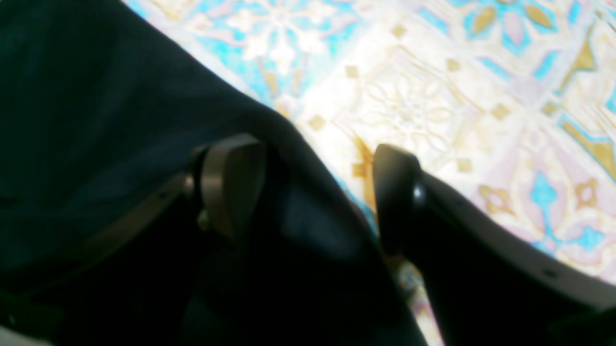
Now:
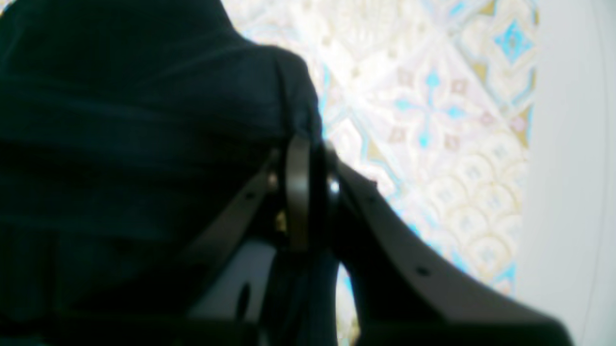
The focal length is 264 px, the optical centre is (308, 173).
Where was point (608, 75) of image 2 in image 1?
out of view
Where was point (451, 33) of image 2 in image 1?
[552, 112]
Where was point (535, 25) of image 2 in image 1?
out of view
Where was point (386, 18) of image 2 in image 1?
[443, 114]
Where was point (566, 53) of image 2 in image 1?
out of view
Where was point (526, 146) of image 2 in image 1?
out of view
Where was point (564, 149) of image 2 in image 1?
out of view
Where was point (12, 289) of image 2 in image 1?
out of view
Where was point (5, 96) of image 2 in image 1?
out of view
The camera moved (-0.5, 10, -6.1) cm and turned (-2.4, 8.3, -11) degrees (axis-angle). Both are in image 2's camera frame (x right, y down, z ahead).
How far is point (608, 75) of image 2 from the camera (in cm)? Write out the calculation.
In image 1: out of view, so can't triangulate
Depth ~ 22.7 cm
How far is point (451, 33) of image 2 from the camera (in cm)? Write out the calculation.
In image 1: (552, 112)
Lens distortion: small
Without the rotation = (552, 112) rotated by (2.4, -8.3, 11) degrees = (497, 147)
Parallax in y = 147 - 33 = 114 px
Pixels from centre = 147 - 173 = -26 px
Depth = (focal length * move down - pixels from centre * move ahead) / parallax = (264 * 10 - (-26) * (-6.1)) / 114 = (2640 - 158.6) / 114 = 2481.4 / 114 = 21.8 cm
